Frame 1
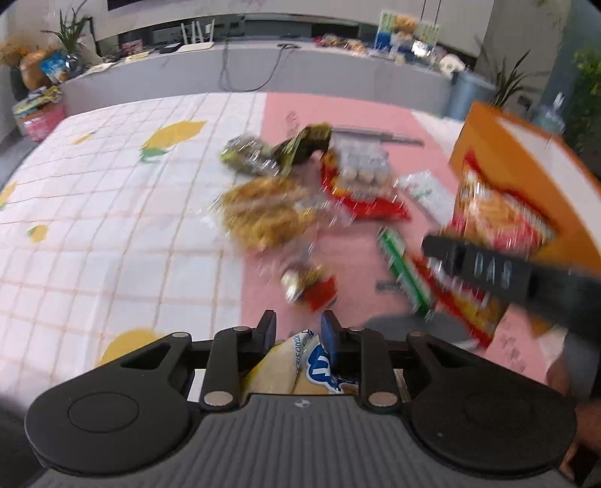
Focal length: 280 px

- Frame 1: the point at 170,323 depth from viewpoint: 0.20 metres
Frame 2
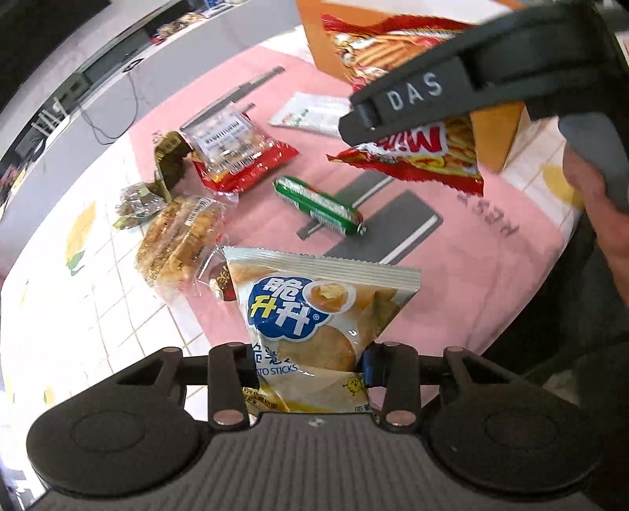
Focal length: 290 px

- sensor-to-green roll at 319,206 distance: 0.22 metres
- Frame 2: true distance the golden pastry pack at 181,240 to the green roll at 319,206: 0.11 metres
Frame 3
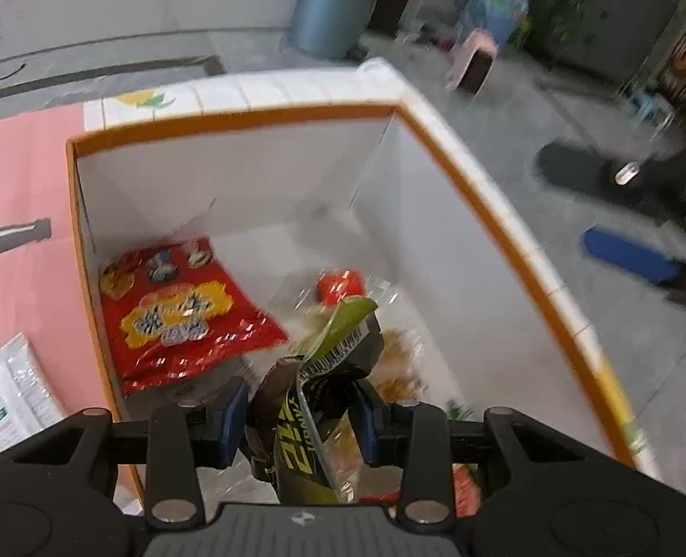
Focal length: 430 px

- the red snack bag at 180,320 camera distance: 0.21 metres
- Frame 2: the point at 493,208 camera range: 0.21 metres
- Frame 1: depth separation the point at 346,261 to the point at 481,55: 1.01 metres
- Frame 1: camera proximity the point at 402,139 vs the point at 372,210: the point at 372,210
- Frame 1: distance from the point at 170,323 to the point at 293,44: 1.62 metres
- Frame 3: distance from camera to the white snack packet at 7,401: 0.19 metres
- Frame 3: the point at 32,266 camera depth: 0.24 metres
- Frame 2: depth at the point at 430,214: 0.22 metres
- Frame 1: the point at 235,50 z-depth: 1.16 metres
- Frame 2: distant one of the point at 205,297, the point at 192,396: the point at 205,297
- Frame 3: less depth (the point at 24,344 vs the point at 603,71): the point at 24,344
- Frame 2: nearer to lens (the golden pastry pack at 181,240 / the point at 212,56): the golden pastry pack at 181,240
